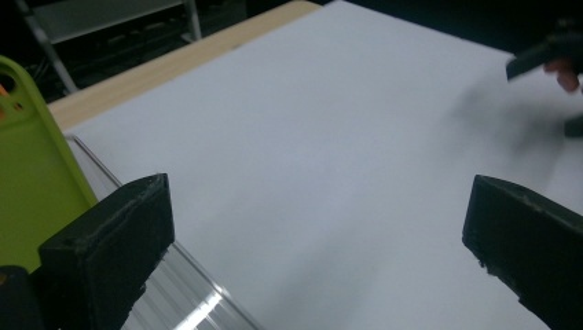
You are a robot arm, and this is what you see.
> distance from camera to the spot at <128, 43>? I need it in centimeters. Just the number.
182
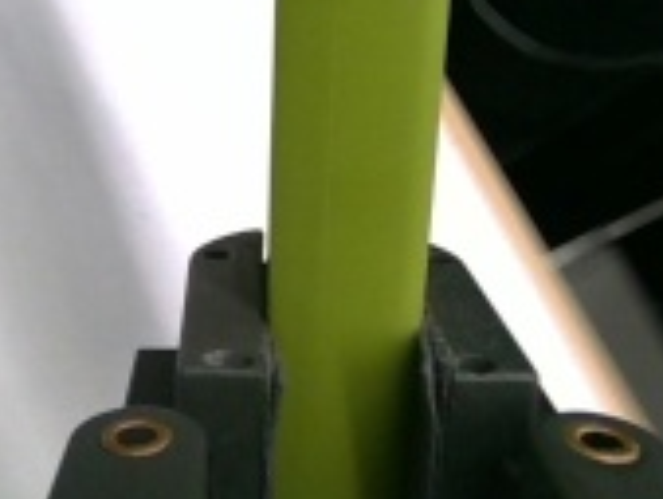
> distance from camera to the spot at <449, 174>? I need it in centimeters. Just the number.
42
